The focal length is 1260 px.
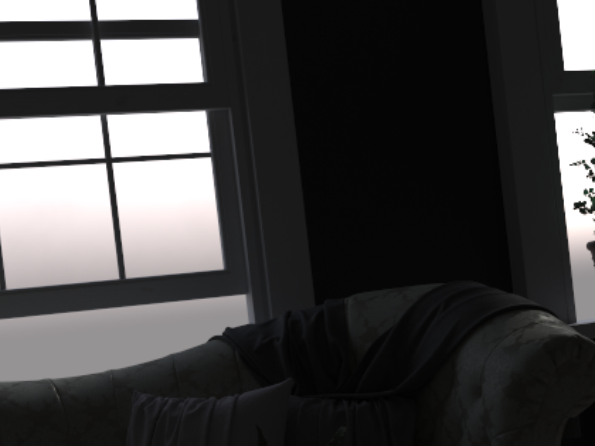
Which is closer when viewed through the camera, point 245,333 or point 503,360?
point 503,360

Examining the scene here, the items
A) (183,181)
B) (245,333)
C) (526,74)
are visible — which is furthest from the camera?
(526,74)

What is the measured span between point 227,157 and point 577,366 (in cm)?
192

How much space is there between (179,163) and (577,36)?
1840 millimetres

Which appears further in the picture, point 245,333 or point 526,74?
point 526,74

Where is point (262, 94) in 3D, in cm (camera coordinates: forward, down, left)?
(498, -49, 13)

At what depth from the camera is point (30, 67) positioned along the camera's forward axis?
4796 mm

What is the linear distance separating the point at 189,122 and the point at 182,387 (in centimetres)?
120

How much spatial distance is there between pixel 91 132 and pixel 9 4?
0.53m

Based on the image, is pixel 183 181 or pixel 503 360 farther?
pixel 183 181

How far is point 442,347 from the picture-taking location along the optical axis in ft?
12.9

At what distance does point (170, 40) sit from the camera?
495cm

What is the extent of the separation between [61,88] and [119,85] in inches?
8.2

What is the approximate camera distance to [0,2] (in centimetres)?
479

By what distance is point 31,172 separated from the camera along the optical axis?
4815 millimetres

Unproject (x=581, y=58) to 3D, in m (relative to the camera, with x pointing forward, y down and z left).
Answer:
(5.46, -0.72, -1.24)

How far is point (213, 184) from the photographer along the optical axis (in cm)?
500

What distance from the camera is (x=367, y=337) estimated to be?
422 centimetres

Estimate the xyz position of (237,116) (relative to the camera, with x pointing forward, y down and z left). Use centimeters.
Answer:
(497, -41, 23)

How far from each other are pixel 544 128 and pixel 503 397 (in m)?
2.05

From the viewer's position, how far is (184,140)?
4.99 m

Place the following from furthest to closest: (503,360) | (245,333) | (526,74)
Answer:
(526,74), (245,333), (503,360)

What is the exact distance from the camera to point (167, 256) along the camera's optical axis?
492 centimetres
